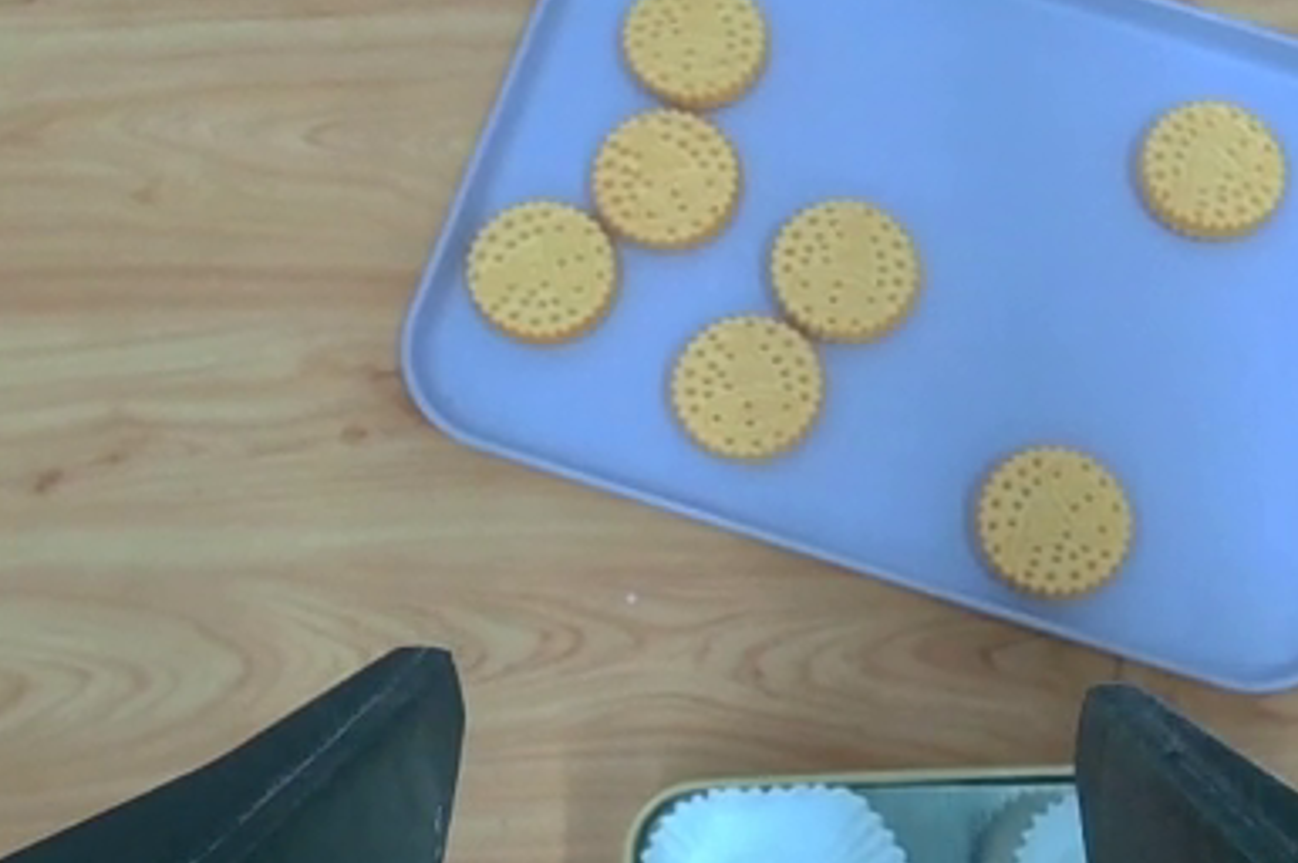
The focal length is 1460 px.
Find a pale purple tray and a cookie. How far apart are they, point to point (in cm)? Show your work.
Pale purple tray: at (979, 69), depth: about 49.6 cm
Cookie: at (837, 261), depth: about 46.7 cm
Gap in the image plane: about 8.6 cm
Depth gap = 49.6 - 46.7 = 2.9 cm
Straight-line distance = sqrt(gap in the image plane^2 + depth gap^2) = sqrt(8.6^2 + 2.9^2) = 9.1 cm
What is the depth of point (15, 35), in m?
0.49
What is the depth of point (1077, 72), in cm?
49.6
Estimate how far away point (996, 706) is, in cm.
44.5
